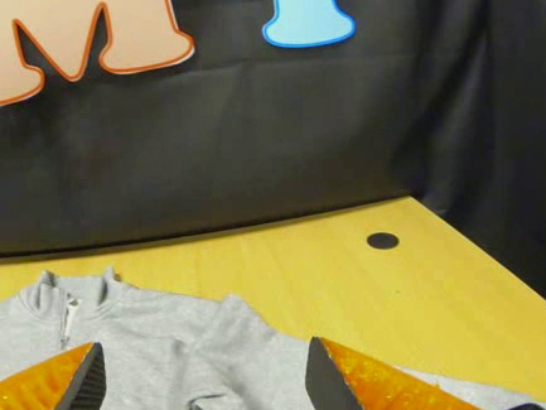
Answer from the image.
**Distance of the point at x=349, y=130 from the lens? [inches] Round it. Number only.**
29

**Say the depth of the point at x=383, y=261. [inches] Round it. Number only.**
24

**i need the depth for the point at x=526, y=244
[inches] Round it. Number only.**
35

**Let me know the depth of the point at x=276, y=287. [inches] Round it. Number only.**
22

